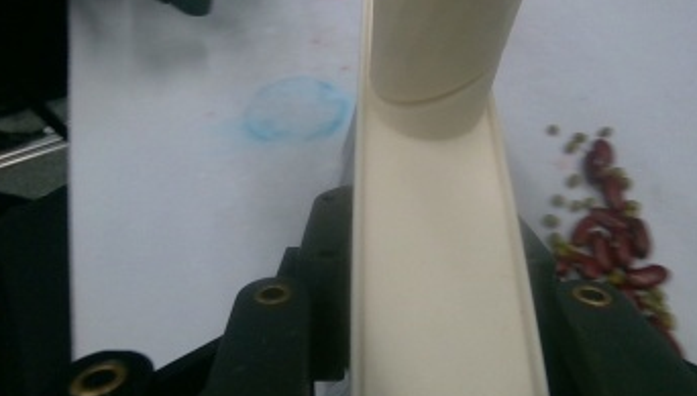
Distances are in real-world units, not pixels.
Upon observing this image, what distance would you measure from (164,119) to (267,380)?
0.19m

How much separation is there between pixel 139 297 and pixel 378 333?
125 millimetres

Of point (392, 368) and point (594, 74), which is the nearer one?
point (392, 368)

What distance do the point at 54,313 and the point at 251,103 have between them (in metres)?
0.14

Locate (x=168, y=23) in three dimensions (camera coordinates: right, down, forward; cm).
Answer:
(-10.6, -10.3, 27.0)

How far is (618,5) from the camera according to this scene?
236 millimetres

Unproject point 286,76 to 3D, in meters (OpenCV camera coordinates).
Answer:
(-0.031, -0.062, 0.229)

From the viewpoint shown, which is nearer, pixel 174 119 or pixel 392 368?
pixel 392 368

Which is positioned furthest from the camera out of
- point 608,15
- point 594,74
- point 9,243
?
point 9,243

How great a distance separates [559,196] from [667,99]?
0.260ft

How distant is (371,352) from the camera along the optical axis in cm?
6.8

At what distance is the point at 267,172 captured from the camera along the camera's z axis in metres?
0.19

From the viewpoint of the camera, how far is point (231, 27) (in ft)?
0.85

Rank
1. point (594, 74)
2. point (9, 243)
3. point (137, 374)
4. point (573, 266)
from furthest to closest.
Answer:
point (9, 243) → point (594, 74) → point (573, 266) → point (137, 374)

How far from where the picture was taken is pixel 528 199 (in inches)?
6.65

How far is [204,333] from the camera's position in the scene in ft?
0.50

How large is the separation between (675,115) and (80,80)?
0.29 meters

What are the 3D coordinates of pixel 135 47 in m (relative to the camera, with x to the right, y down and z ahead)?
(-0.120, -0.085, 0.259)

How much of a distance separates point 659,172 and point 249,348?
17.7cm

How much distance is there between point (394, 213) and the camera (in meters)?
0.08

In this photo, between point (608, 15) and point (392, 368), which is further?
point (608, 15)

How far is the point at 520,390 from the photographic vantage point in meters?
0.06

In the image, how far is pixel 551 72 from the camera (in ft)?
0.69
